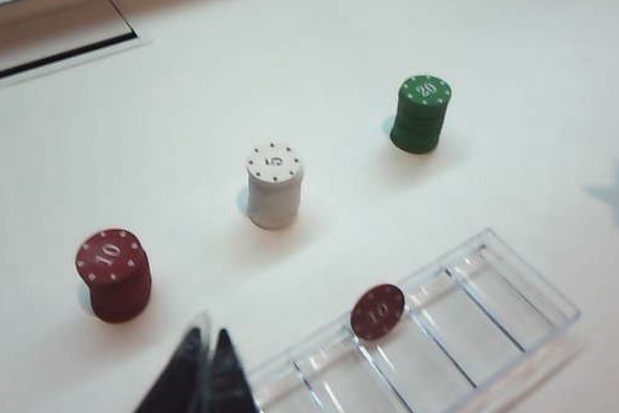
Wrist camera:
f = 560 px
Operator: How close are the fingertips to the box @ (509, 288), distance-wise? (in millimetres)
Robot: Around 339 millimetres.
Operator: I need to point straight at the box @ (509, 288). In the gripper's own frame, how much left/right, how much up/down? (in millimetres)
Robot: Right: 174 millimetres, down: 197 millimetres.
